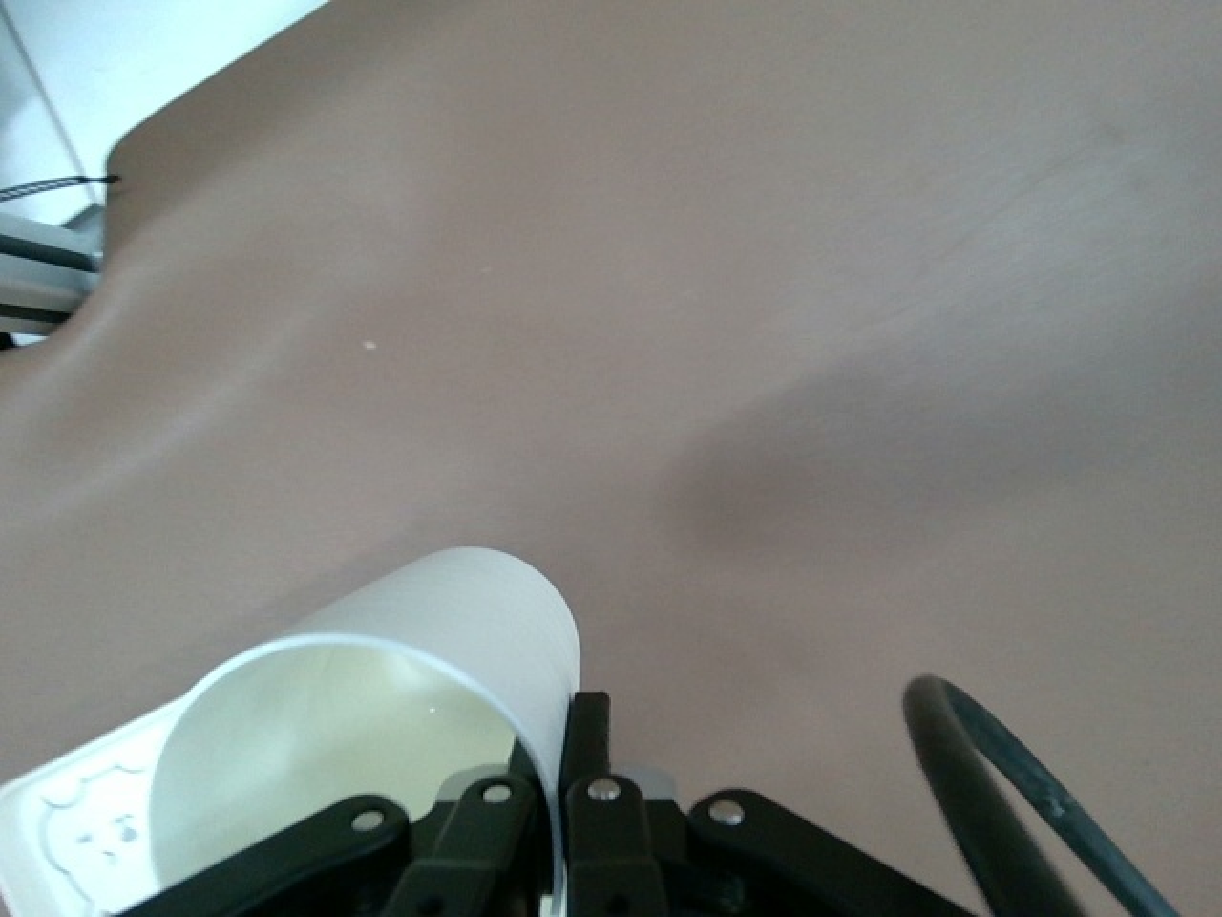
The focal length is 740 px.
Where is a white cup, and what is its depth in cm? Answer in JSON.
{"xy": [405, 686], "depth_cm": 19.8}
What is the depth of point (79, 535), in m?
0.373
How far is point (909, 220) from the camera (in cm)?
29.1
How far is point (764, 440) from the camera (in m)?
0.307
